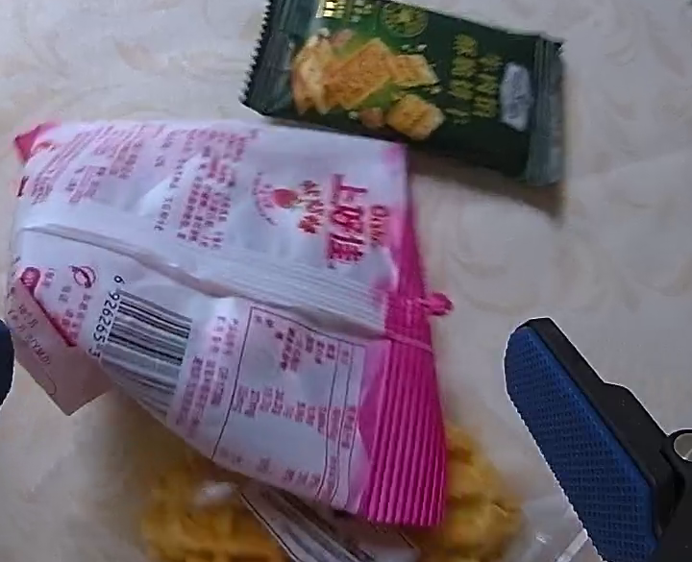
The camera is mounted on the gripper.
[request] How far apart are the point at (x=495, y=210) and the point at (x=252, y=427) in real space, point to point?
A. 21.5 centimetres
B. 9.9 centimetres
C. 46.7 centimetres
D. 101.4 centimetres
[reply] B
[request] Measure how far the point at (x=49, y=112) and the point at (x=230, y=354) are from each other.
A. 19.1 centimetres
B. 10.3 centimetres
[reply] B
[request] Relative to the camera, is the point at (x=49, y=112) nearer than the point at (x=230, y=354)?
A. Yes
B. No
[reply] B
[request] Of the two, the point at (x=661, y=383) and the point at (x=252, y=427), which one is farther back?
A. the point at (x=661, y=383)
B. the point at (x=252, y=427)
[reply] A
